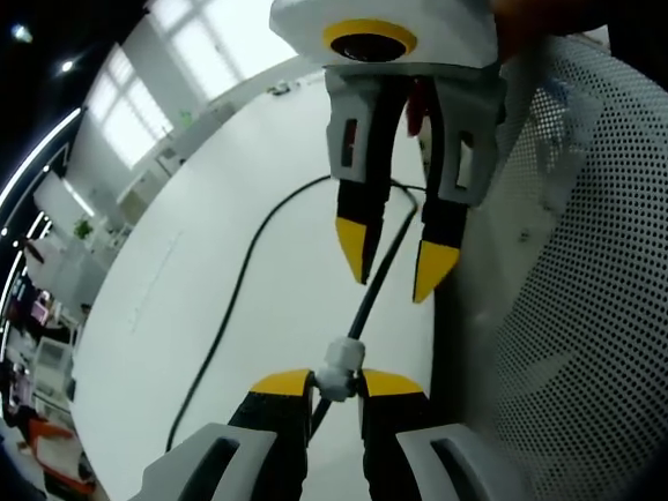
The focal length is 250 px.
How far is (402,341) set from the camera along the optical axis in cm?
20.8

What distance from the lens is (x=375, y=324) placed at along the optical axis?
228 millimetres

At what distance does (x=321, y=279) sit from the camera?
0.938 feet

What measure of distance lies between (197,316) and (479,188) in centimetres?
38.8

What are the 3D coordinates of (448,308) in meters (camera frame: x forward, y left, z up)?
(0.218, -0.114, -0.057)

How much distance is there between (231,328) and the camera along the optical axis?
28.9 centimetres

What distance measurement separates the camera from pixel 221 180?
0.639 metres

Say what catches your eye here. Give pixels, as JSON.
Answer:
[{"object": "small white cable gland", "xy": [341, 368]}, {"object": "thin black cable", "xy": [237, 294]}]

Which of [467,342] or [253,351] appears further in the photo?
[253,351]

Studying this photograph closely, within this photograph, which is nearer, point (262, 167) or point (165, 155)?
point (262, 167)

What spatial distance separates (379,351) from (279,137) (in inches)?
26.24

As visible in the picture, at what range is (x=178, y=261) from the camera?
0.457 meters

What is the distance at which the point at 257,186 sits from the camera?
1.662ft

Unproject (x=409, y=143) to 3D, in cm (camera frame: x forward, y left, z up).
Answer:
(40.3, -13.8, 19.7)

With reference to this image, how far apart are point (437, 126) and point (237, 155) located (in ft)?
2.593

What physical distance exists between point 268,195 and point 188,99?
2.818m

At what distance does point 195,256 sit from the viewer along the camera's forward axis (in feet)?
1.425

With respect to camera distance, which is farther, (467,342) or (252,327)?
(252,327)
